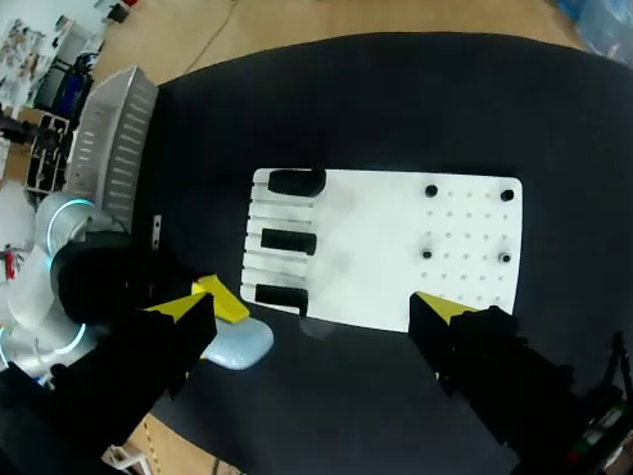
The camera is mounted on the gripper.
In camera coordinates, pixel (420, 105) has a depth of 25.0 cm.
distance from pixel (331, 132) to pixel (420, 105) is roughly 10.3 cm
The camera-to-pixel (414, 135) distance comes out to 25.3 cm.
